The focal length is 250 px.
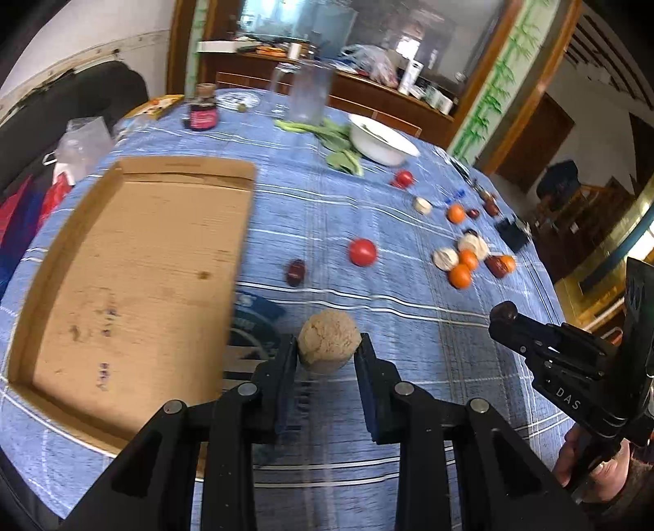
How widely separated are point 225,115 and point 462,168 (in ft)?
2.01

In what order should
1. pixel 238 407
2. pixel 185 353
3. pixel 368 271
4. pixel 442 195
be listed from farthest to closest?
1. pixel 442 195
2. pixel 368 271
3. pixel 185 353
4. pixel 238 407

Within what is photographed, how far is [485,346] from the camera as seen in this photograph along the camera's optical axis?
252mm

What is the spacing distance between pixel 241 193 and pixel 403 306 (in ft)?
0.75

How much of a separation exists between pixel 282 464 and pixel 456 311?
24.8 cm

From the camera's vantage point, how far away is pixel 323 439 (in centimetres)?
15.7

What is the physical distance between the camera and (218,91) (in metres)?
0.50

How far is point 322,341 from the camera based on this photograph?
0.10 metres

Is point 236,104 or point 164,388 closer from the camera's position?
point 164,388

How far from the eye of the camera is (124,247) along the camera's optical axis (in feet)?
0.64

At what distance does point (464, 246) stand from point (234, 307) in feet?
1.05

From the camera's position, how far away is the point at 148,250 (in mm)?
202

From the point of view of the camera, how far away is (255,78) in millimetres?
812

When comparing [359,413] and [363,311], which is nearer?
[359,413]

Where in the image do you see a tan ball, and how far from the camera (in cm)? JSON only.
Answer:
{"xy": [329, 341], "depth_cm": 10.2}

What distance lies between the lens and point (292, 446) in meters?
0.15

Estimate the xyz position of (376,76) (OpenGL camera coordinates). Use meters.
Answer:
(0.200, 0.778, -0.746)

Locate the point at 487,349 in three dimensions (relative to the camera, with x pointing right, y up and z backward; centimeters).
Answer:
(19.8, -9.0, -25.1)
